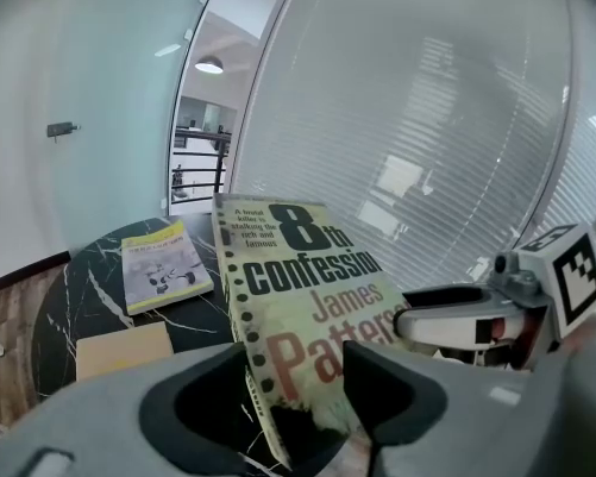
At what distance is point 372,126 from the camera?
19.24 inches

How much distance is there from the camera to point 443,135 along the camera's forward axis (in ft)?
1.27

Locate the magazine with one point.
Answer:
(164, 267)

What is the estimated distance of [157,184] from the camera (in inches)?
53.59

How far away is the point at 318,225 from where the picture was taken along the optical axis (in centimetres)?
17.3

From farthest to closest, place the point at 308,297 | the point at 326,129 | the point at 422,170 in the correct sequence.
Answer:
1. the point at 326,129
2. the point at 422,170
3. the point at 308,297

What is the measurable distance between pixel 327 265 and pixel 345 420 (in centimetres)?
10.6

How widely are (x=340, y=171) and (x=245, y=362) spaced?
2.002 feet

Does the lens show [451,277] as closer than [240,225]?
No

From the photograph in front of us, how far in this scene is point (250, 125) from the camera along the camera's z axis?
73.3 cm

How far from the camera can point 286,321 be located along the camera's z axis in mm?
103

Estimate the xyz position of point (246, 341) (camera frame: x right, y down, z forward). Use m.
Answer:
(-0.029, 0.059, 0.090)

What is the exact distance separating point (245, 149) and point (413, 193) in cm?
71.0

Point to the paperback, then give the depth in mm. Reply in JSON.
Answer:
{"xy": [299, 315], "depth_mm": 107}

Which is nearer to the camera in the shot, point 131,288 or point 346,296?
point 346,296

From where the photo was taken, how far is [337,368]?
3.56 inches

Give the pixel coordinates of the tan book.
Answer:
(120,349)

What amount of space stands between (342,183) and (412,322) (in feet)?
1.81

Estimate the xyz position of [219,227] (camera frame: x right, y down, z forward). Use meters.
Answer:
(-0.062, -0.009, 0.137)

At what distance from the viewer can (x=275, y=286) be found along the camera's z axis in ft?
0.38
